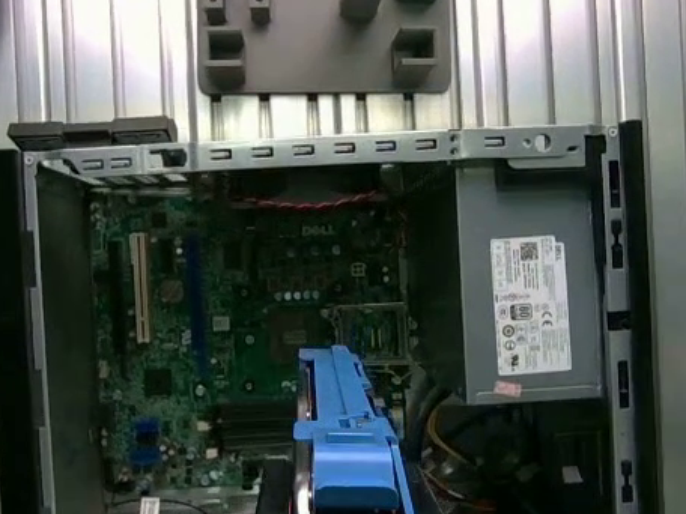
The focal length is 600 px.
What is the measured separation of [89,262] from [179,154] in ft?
0.635

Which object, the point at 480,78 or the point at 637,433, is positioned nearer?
the point at 637,433

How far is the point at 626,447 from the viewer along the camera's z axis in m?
0.340

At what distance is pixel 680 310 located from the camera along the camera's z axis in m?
0.522

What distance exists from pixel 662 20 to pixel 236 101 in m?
0.368

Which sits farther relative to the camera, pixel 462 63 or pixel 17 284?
pixel 462 63

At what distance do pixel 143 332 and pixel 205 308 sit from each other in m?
0.051

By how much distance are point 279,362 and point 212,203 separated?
5.39 inches

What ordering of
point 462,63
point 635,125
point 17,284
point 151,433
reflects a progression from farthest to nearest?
point 462,63 → point 151,433 → point 635,125 → point 17,284

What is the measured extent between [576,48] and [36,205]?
1.446ft

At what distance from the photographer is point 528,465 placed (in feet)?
1.607

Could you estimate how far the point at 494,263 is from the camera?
0.343 meters

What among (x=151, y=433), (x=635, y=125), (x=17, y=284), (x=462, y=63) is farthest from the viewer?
(x=462, y=63)

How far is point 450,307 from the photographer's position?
36.4 cm

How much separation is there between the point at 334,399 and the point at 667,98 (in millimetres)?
470

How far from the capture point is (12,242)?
1.000 feet

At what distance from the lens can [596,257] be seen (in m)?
0.347

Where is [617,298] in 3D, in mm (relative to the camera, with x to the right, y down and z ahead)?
(152, 23, 340)

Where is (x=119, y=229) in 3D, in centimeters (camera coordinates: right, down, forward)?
(-17.7, -2.2, 46.0)

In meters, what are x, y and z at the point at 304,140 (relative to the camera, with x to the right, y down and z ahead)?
(-0.021, -0.062, 0.318)

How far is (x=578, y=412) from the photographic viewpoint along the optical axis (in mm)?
362

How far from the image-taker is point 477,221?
1.124ft

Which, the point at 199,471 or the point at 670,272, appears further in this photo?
the point at 670,272
